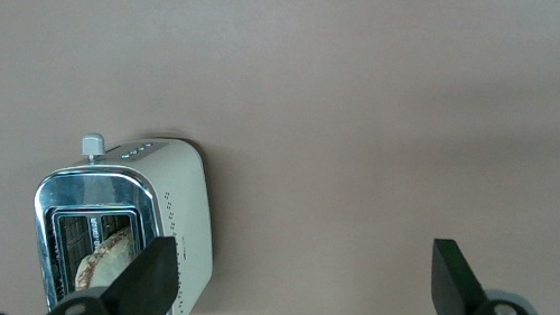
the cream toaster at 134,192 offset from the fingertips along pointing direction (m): 0.332
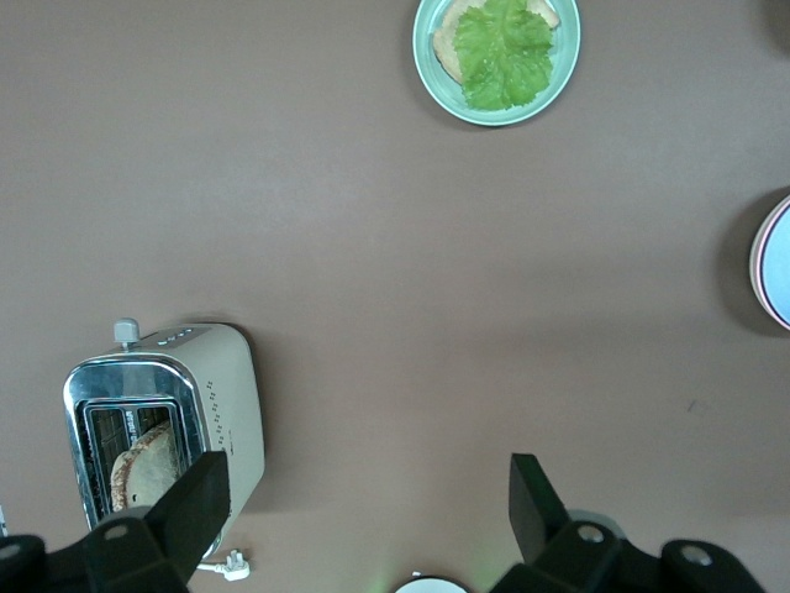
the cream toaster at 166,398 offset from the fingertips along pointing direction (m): 0.333
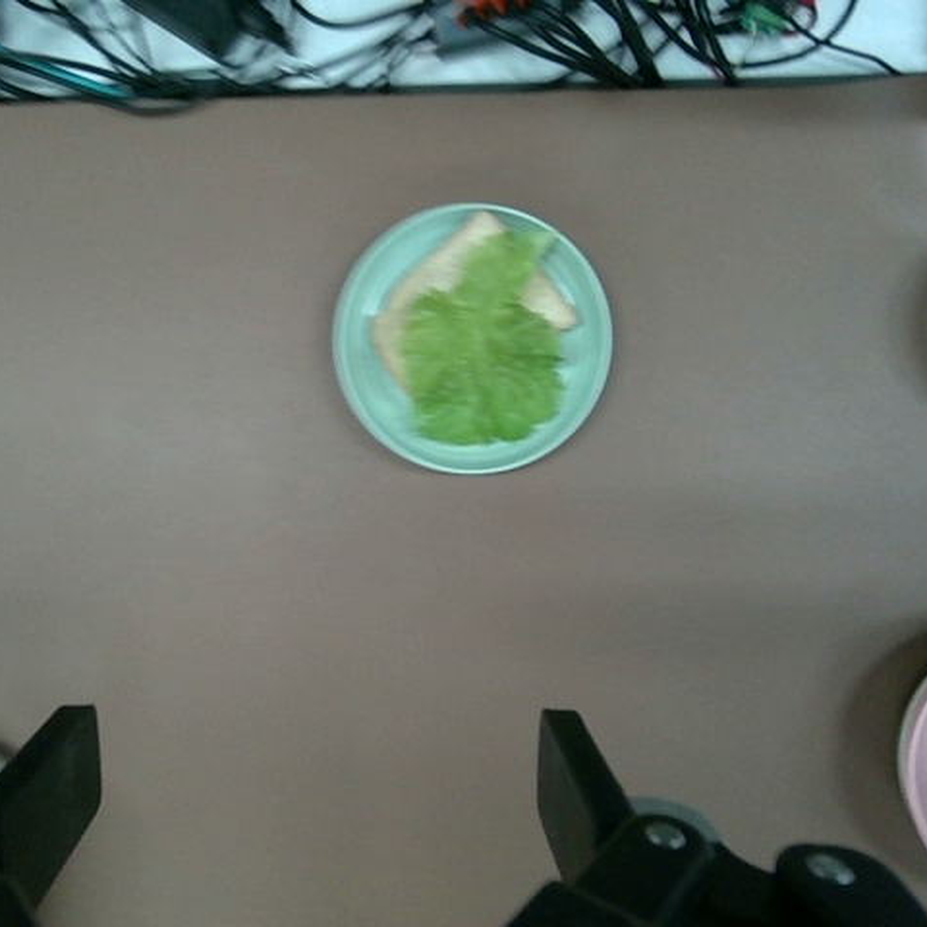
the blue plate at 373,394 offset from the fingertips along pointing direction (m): 0.407
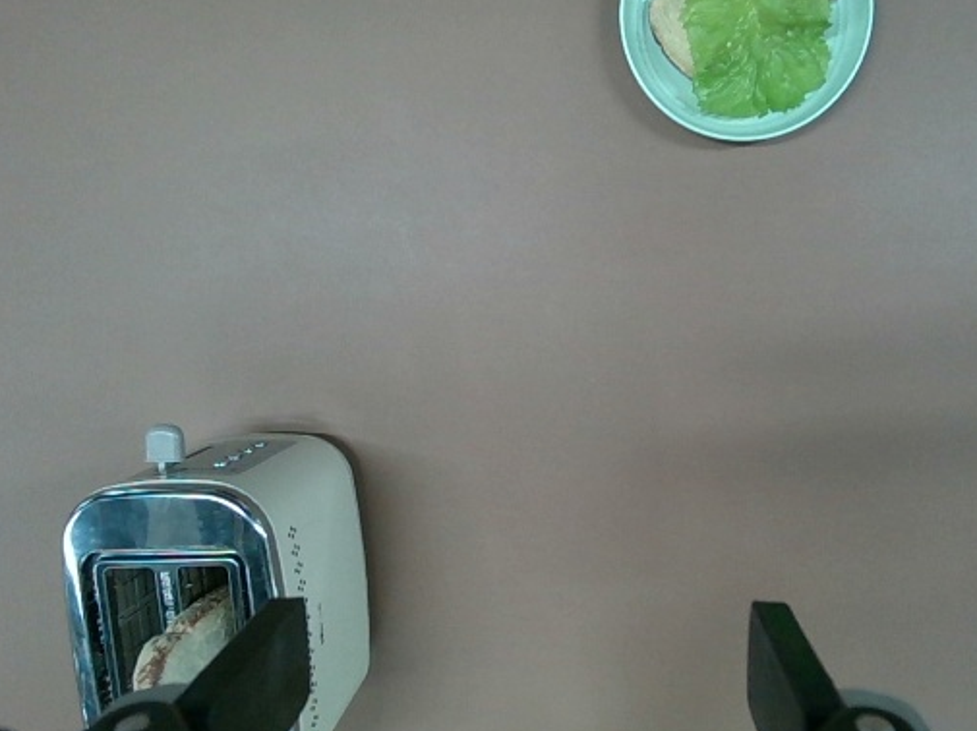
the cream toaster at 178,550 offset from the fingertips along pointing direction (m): 0.332
